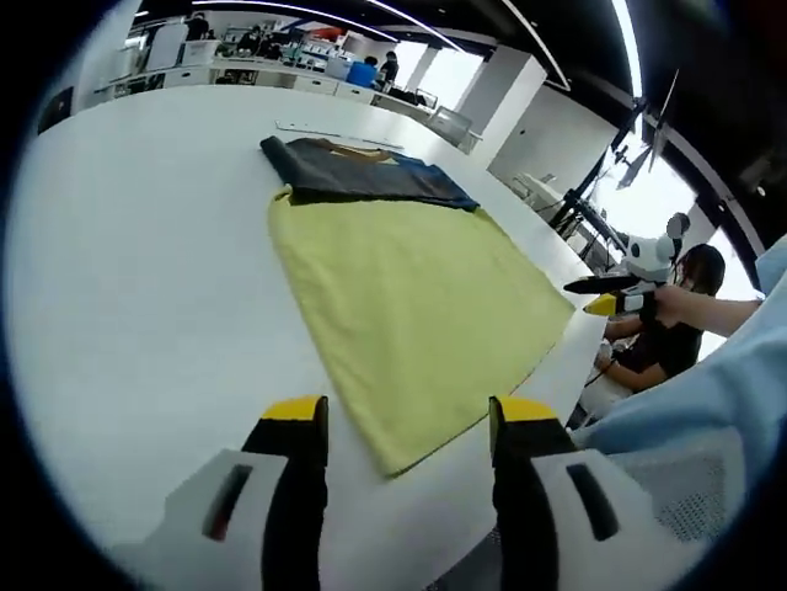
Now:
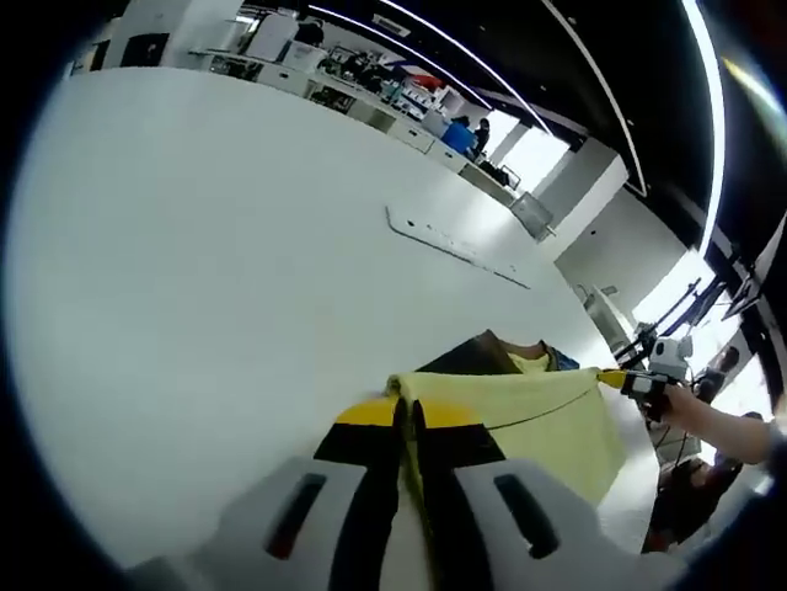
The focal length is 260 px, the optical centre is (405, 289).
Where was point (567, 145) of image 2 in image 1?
[481, 58]
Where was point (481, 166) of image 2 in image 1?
[390, 94]
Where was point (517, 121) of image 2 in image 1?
[425, 46]
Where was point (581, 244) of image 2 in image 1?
[511, 145]
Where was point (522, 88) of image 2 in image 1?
[422, 15]
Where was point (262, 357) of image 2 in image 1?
[213, 170]
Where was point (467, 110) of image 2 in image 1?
[373, 48]
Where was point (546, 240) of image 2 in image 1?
[475, 148]
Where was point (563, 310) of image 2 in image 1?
[450, 165]
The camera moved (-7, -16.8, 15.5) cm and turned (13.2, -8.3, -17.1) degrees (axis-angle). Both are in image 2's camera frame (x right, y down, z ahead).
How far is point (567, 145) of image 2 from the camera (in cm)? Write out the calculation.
Same point in image 1: (481, 58)
Lens distortion: too large to triangulate
Depth by eye ≈ 417.2 cm
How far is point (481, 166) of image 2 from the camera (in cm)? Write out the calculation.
Same point in image 1: (390, 94)
Lens distortion: too large to triangulate
Depth by eye ≈ 244.1 cm
